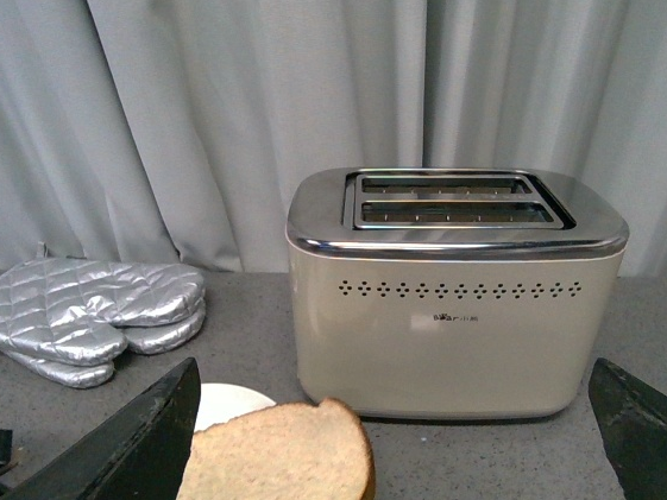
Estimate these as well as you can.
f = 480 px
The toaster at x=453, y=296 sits 33 centimeters from the camera.
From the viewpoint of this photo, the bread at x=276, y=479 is 29 centimeters away.
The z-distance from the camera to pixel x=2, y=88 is 55 centimeters.
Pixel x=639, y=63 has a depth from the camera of 51 centimeters.
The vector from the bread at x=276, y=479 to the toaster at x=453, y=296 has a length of 17 centimeters.
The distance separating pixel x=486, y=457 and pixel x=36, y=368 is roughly 43 centimeters.
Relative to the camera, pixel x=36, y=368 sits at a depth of 47 centimeters.
